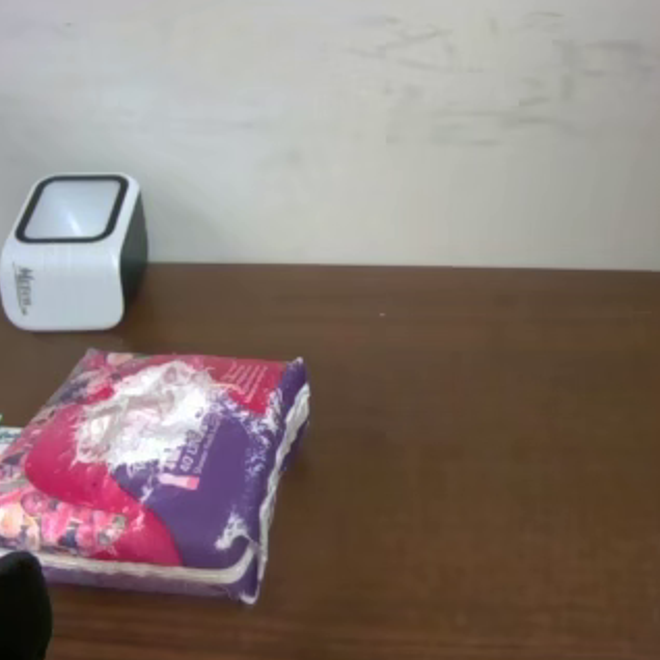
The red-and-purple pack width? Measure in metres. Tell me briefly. The width of the red-and-purple pack is 0.119 m.
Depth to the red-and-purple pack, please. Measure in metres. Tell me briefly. The distance between the lens and the red-and-purple pack is 0.274 m.
